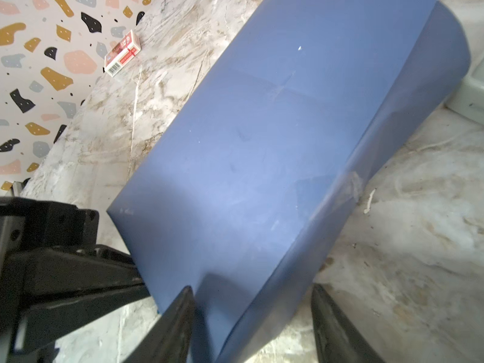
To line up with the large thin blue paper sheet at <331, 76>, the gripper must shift right.
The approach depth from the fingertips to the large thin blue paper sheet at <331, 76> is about 2.2 in.
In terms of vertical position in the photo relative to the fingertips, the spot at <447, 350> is further down.
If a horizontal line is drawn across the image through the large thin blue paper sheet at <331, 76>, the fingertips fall below it.
